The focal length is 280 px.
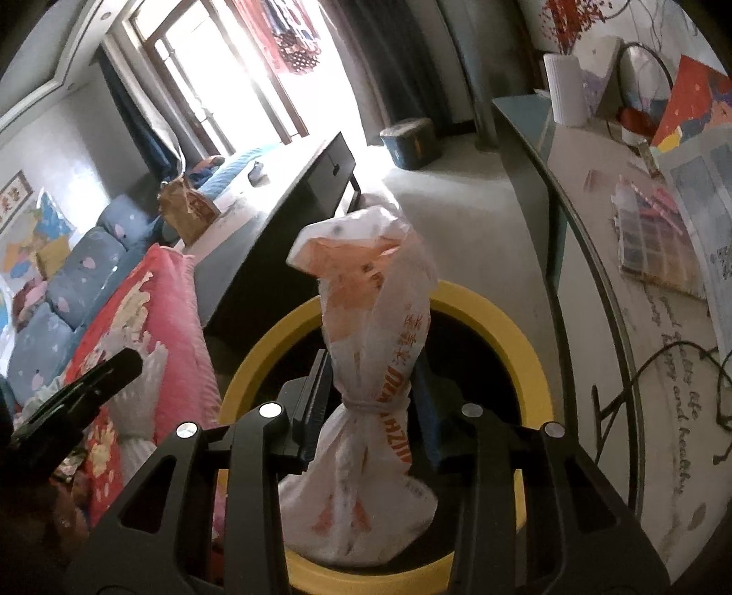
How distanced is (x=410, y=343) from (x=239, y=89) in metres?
2.677

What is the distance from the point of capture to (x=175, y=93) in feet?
5.599

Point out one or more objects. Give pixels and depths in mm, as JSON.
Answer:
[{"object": "yellow-rimmed bin", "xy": [526, 348], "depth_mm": 163}, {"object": "knotted plastic bag", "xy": [371, 330], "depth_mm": 99}]

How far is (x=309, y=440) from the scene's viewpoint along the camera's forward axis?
0.237 ft

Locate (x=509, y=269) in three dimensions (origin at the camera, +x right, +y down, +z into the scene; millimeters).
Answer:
(459, -69, 819)

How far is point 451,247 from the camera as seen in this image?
98.8 centimetres

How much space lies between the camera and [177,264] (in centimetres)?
60.1

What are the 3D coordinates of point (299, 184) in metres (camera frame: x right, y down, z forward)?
(-0.227, -0.363, 0.896)

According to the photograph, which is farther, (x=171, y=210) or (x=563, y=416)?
(x=171, y=210)

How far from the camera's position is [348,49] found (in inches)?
48.46

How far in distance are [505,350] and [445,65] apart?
5.911 feet

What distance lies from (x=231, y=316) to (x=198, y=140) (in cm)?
254.8

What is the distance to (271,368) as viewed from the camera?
0.846 ft

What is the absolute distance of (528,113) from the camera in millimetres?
600

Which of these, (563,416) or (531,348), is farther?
(563,416)

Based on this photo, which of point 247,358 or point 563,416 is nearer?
point 247,358

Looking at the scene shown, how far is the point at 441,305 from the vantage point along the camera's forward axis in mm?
225

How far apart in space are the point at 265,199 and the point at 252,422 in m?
0.934
